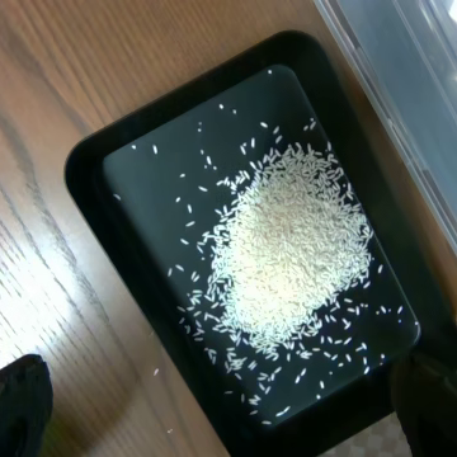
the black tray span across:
19.6 cm
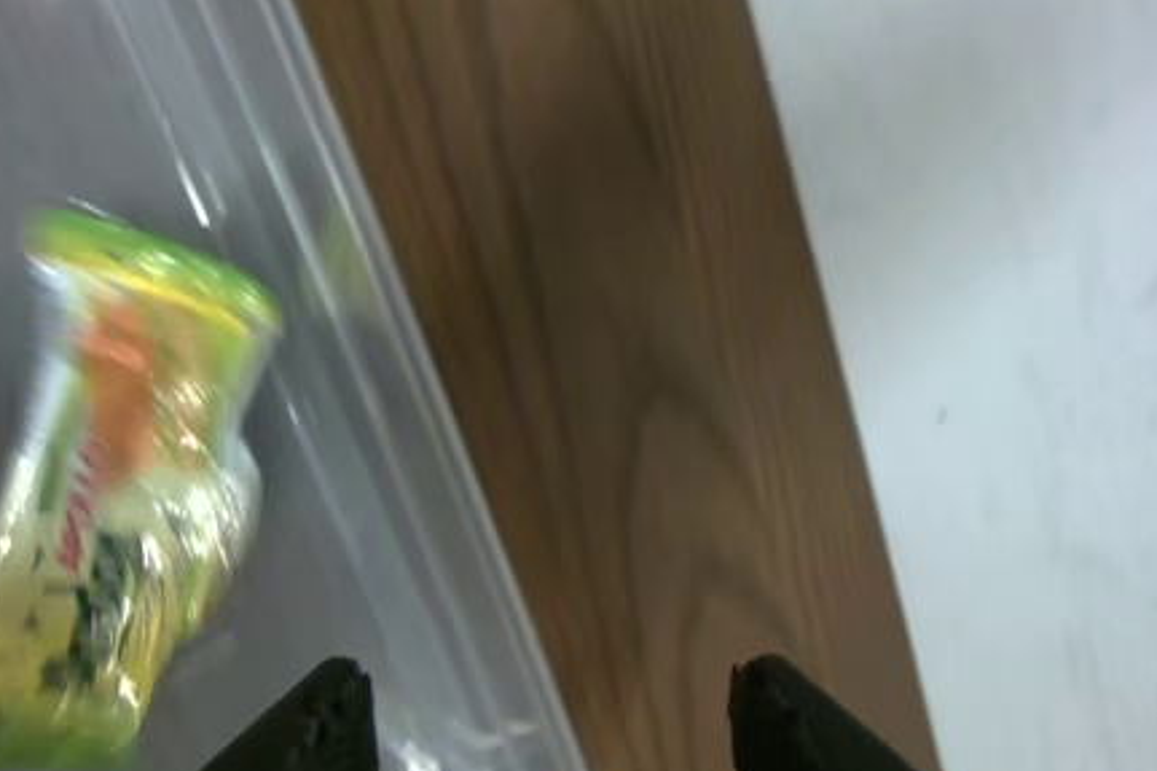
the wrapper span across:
5.8 cm
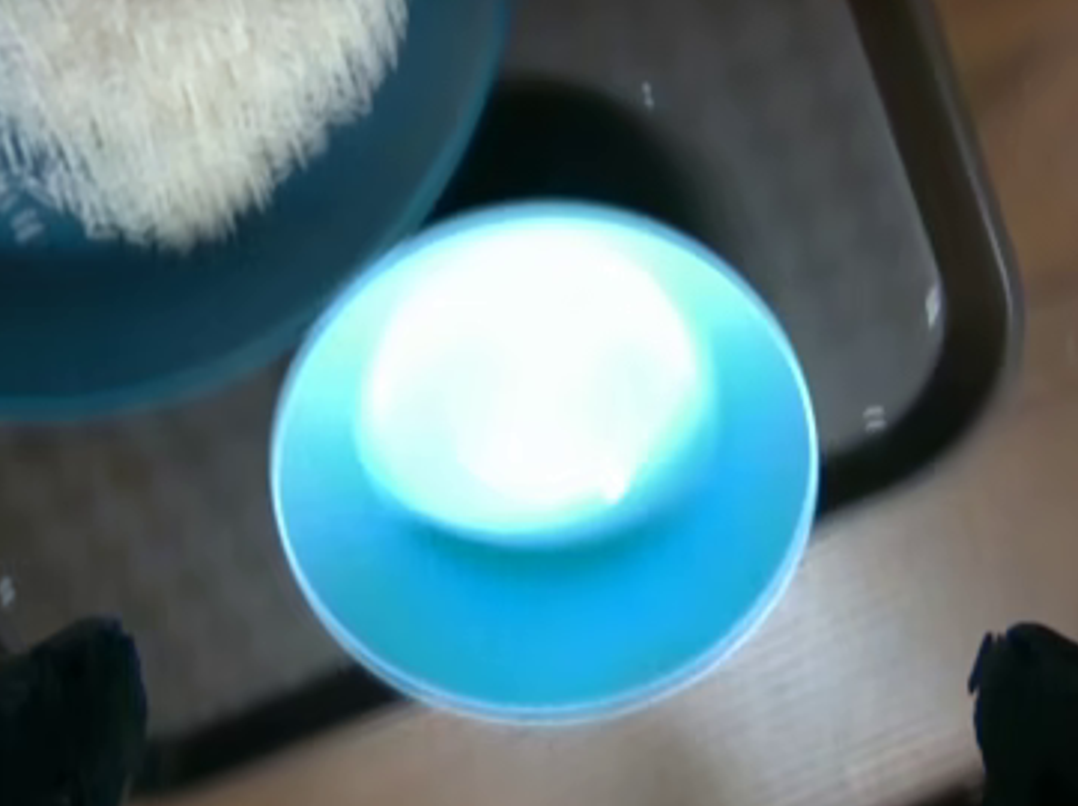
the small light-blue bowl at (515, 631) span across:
12.0 cm
